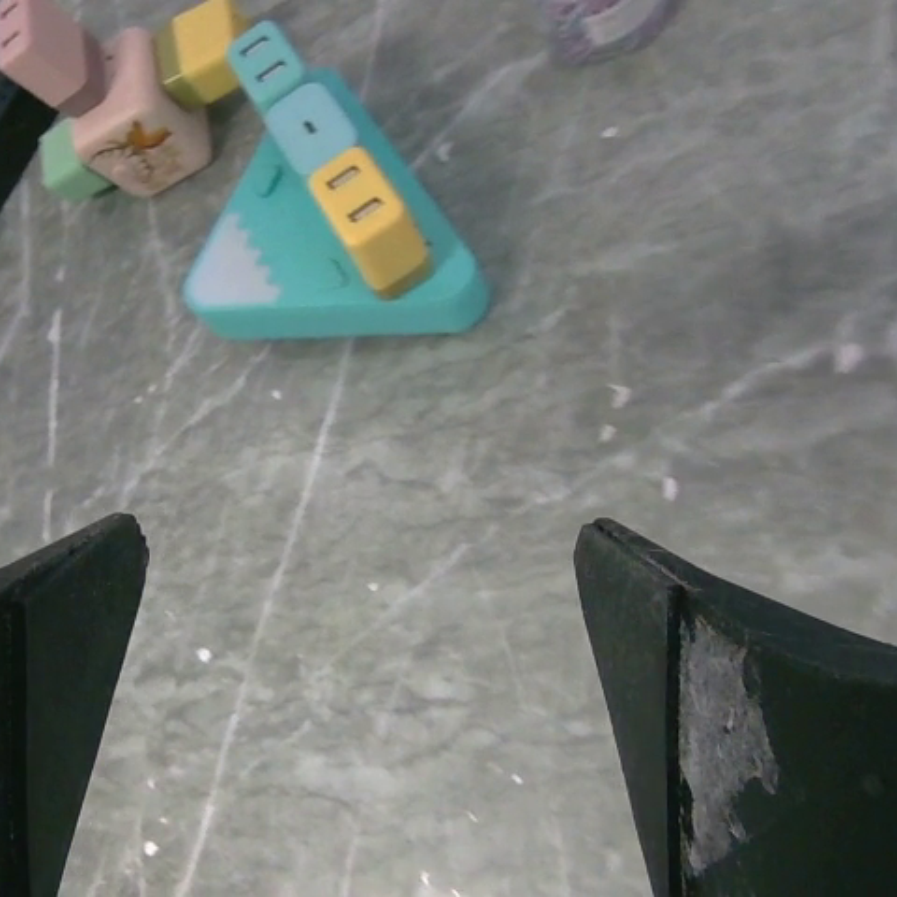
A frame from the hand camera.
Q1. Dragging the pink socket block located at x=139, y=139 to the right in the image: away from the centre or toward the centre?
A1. toward the centre

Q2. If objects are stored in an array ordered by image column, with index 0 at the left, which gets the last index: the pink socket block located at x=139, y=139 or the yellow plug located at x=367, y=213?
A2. the yellow plug

